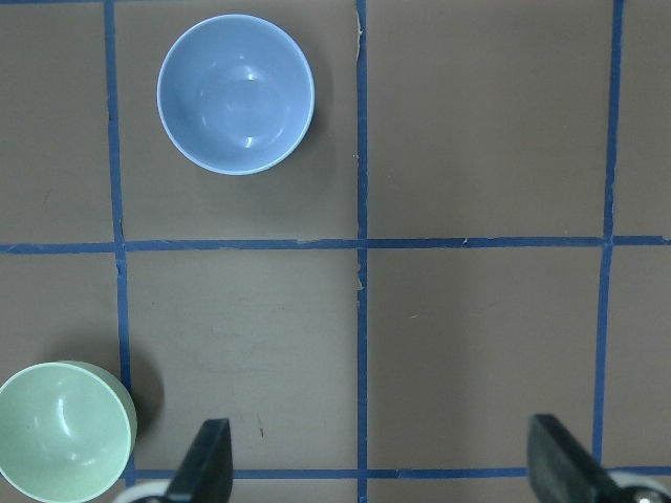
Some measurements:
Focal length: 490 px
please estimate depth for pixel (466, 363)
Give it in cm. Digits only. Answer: 49.0
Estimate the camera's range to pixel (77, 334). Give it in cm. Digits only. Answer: 49.2
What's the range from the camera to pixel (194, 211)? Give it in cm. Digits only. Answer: 47.9
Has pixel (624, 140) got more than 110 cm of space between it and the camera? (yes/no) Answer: no
